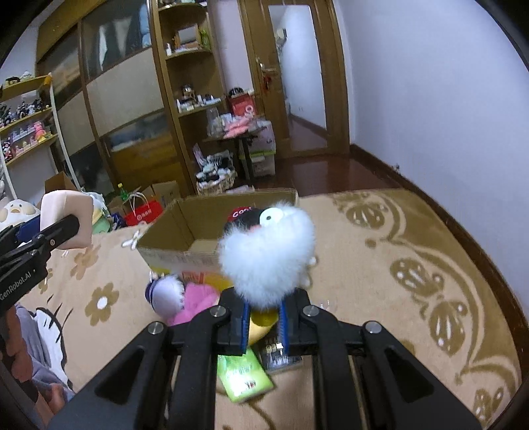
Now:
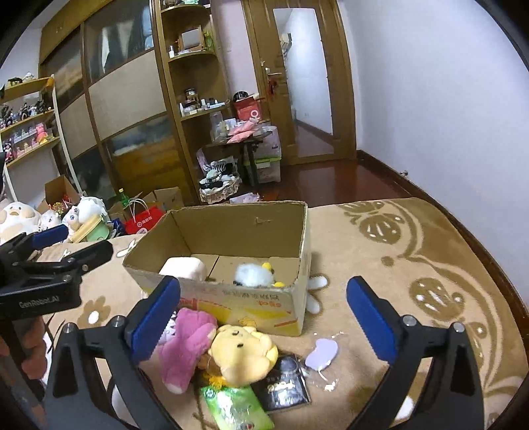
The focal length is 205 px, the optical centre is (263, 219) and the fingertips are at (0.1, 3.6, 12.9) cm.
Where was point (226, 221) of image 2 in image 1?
[226, 208]
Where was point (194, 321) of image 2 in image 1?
[200, 294]
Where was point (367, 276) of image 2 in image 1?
[351, 256]
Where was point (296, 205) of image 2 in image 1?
[287, 193]
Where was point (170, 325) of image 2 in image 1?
[179, 299]
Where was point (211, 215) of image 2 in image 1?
[212, 204]
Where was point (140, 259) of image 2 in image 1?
[152, 242]
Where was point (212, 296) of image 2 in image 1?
[217, 268]
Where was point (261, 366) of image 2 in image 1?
[261, 326]
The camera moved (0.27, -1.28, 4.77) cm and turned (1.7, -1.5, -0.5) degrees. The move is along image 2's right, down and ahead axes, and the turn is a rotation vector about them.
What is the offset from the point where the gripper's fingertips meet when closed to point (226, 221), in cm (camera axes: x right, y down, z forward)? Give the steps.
Match in image 1: (226, 208)
Lens distortion: small
Corrected for the turn = (226, 208) rotated by (-1.7, 1.5, 0.5) degrees = (232, 214)
Shift in y = 214 - 221 = -7 px, too small to triangulate
Estimated depth ≈ 32.8 cm
Right of the camera ≈ -6.1 cm
Down from the camera ≈ 0.2 cm
Offset = (right, down, depth) - fingertips = (-6.1, 0.2, 32.8) - (0.1, 3.6, 12.9) = (-6.2, -3.4, 19.9) cm
Between the fingers? no
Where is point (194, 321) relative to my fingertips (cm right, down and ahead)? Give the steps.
Match in image 1: (200, 294)
Lens distortion: too large to triangulate
Estimated depth ≈ 21.3 cm
Right of the camera ≈ -8.3 cm
Down from the camera ≈ 12.2 cm
Offset = (right, down, depth) - fingertips = (-8.3, 12.2, 21.3) - (0.1, 3.6, 12.9) = (-8.4, 8.6, 8.4) cm
Between the fingers? no
